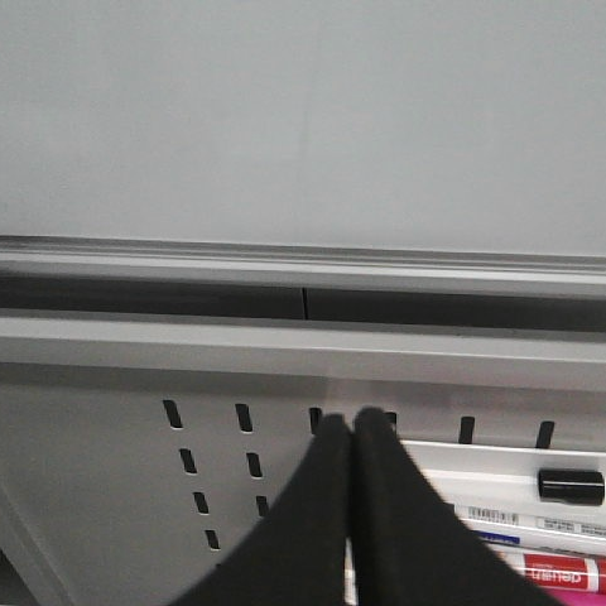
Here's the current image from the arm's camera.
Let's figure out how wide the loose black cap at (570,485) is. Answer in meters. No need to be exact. 0.02 meters
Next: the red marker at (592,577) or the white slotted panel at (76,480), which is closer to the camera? the red marker
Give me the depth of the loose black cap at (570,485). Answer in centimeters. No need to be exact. 32 centimeters
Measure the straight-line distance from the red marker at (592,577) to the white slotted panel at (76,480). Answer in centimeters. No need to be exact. 31 centimeters
